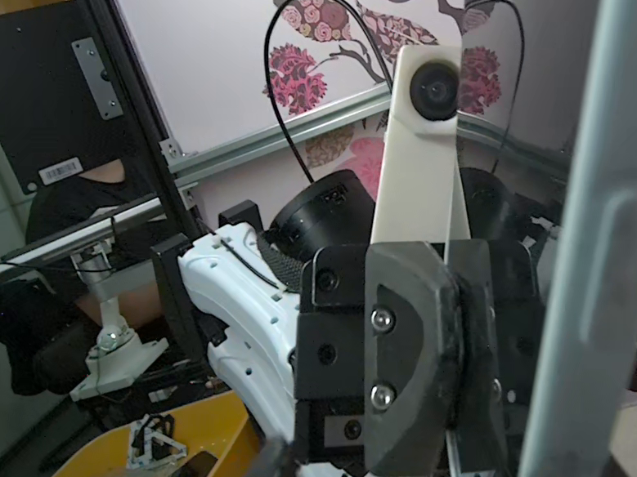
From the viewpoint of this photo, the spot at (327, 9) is 66 centimeters away.
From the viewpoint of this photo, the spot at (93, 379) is 137 centimeters away.
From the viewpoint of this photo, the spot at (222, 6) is 70 centimeters away.
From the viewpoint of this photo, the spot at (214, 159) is 75 centimeters away.
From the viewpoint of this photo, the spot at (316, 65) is 69 centimeters away.
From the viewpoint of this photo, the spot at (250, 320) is 45 centimeters away.
